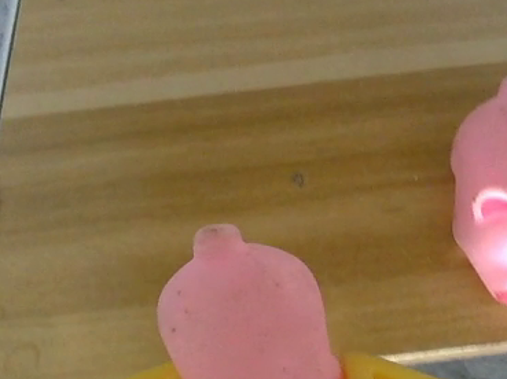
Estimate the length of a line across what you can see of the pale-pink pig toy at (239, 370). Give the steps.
Physical size ≈ 2.3 cm
Edge pixels: (181, 378), (337, 359)
Size in pixels = √((337 - 181)² + (378 - 359)²) = 157 px
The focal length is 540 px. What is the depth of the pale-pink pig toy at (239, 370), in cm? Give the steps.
Distance = focal length · physical size / size in pixels = 540 · 2.3 / 157 = 7.9 cm
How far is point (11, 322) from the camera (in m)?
0.13
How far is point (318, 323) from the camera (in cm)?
7.9
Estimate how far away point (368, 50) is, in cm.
16.1
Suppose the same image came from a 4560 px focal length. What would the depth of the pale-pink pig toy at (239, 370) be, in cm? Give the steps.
Distance = focal length · physical size / size in pixels = 4560 · 2.3 / 157 = 66.8 cm
